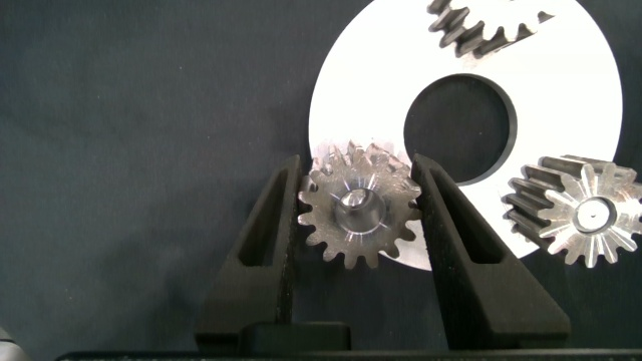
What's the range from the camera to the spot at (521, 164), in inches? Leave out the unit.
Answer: 5.8
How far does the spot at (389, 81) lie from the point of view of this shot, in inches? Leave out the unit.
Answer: 5.7
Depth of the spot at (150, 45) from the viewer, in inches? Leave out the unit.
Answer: 6.2
